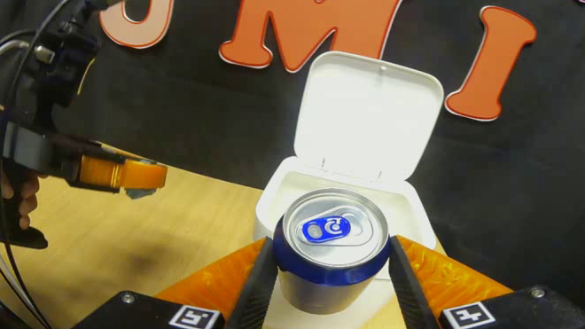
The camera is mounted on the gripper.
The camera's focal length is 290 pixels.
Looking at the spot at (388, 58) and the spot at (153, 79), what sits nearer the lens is the spot at (388, 58).
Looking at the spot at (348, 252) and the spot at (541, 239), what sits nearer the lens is the spot at (348, 252).
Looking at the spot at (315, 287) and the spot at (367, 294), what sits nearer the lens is the spot at (315, 287).
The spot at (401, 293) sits 4.3in from the camera.
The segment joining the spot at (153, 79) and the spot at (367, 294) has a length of 25.6in.
